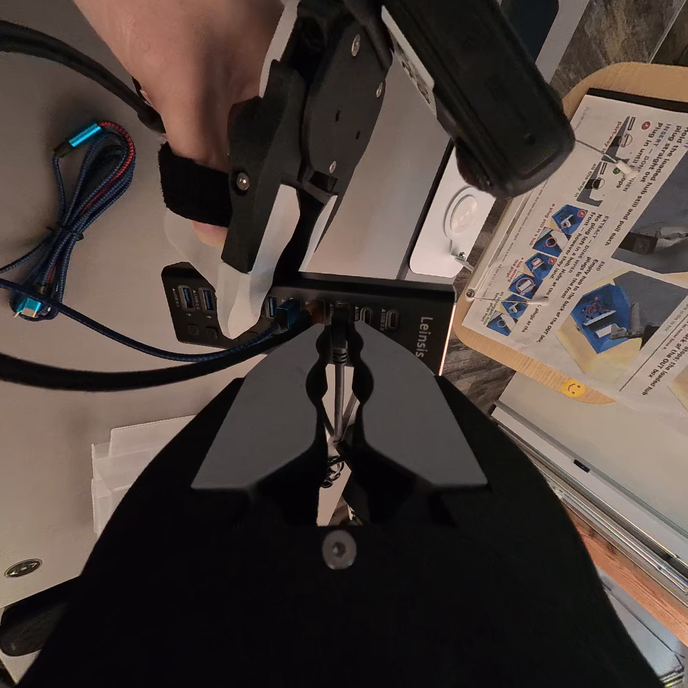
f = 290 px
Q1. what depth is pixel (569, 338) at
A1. 377 millimetres

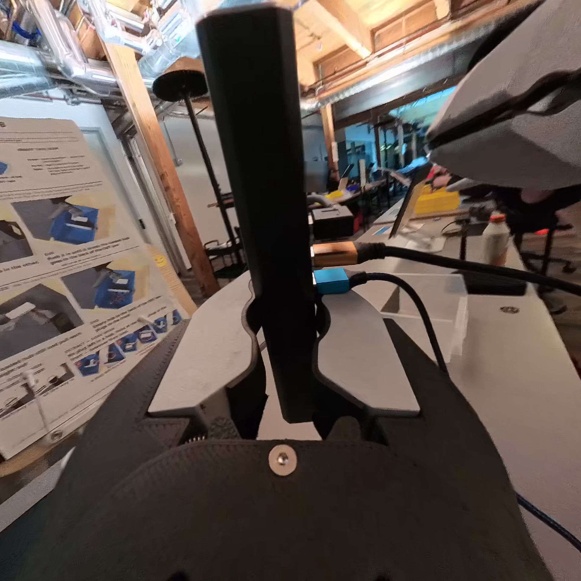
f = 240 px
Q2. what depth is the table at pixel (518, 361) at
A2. 435 millimetres

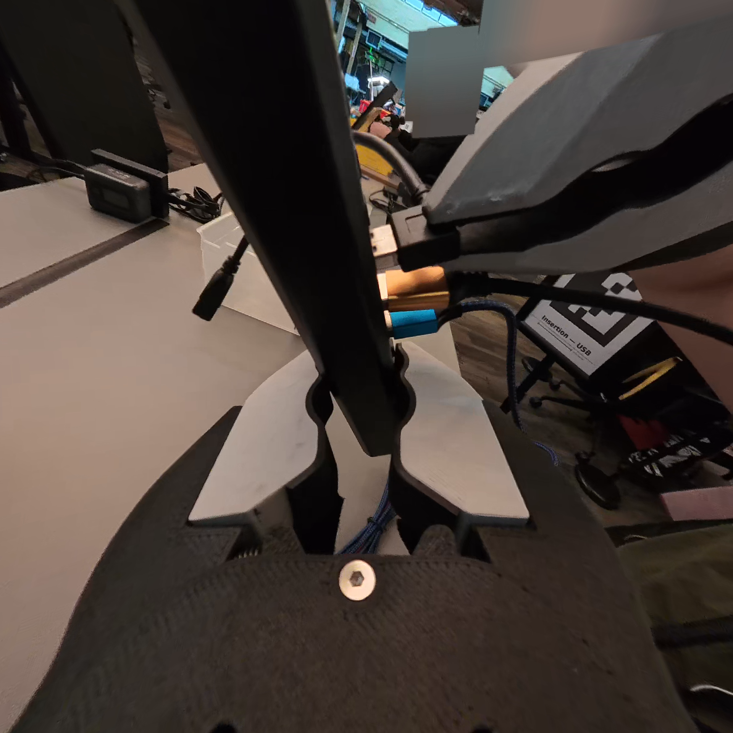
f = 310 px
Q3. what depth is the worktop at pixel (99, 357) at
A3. 320 millimetres

